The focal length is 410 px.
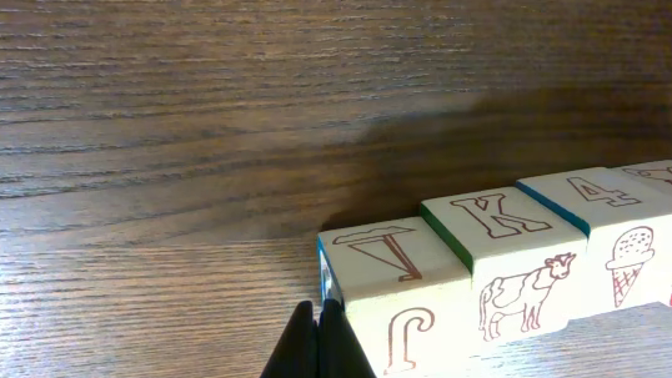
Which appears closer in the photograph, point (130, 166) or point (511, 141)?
point (130, 166)

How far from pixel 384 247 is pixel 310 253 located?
0.024 meters

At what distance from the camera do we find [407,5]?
0.096 meters

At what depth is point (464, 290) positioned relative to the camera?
0.095 meters

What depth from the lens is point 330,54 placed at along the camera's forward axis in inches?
3.79

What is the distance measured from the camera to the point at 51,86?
0.085m

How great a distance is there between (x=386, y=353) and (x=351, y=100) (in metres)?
0.062

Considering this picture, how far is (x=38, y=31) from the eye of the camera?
0.263ft

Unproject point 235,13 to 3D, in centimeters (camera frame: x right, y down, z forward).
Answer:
(-2.2, -3.9, 8.8)

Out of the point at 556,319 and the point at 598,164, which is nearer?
the point at 556,319

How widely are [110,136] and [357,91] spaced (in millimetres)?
60

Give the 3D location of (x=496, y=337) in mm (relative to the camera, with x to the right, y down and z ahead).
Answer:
(40, 37, 103)

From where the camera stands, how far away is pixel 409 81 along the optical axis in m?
0.104

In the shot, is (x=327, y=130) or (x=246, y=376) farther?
(x=246, y=376)

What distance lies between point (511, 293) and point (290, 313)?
0.207ft

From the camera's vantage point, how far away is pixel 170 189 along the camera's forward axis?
10.0cm

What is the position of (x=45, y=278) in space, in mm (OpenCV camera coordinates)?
(-75, 23, 102)

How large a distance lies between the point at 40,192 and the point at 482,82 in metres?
0.114

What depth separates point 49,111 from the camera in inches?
3.42

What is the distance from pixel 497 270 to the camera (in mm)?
95

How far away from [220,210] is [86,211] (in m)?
0.032
